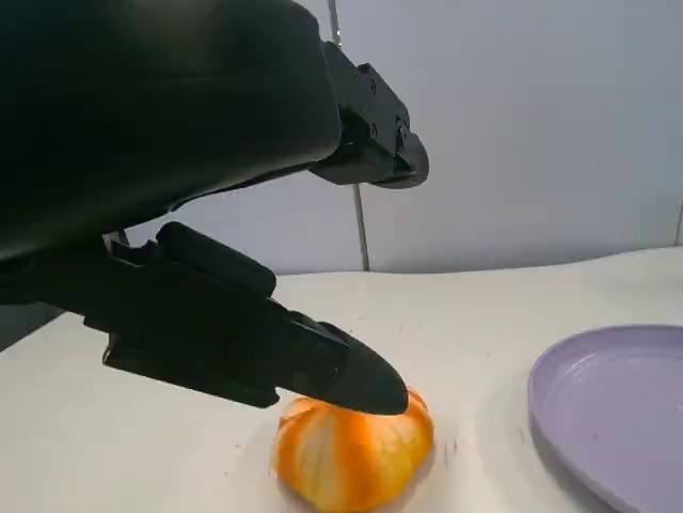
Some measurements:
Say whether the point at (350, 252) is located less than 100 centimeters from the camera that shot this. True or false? True.
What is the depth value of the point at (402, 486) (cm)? 24.1 centimeters.
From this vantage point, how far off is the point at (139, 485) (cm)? 28.7 centimeters.
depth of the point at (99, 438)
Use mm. 337 millimeters.
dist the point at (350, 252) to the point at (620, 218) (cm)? 34.4 centimeters.
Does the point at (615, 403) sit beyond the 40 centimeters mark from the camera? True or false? False.
